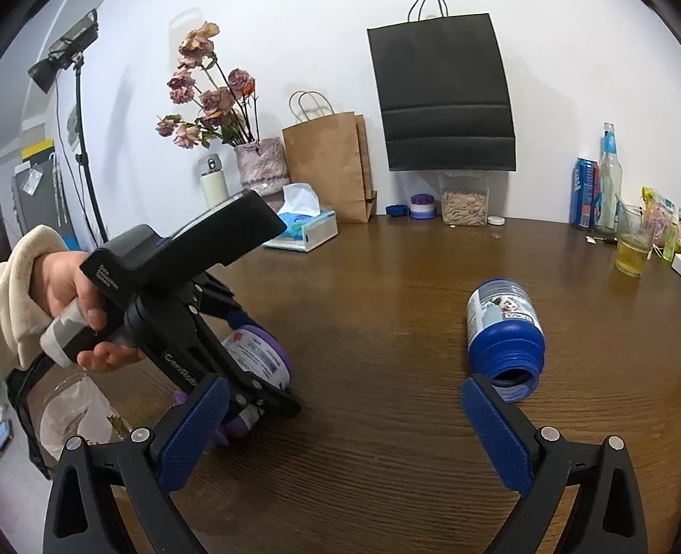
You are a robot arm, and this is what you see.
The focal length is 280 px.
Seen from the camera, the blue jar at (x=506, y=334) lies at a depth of 16.3 centimeters.
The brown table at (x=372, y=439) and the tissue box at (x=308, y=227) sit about 40.2 centimeters from each other.
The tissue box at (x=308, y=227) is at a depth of 50.9 centimeters.
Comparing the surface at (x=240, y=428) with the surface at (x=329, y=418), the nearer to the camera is the surface at (x=240, y=428).
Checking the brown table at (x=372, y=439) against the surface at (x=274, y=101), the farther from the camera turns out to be the surface at (x=274, y=101).
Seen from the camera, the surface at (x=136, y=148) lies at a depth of 92.4 centimeters.
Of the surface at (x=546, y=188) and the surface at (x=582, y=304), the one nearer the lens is the surface at (x=582, y=304).
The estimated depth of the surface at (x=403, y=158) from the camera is 50.6 centimeters.
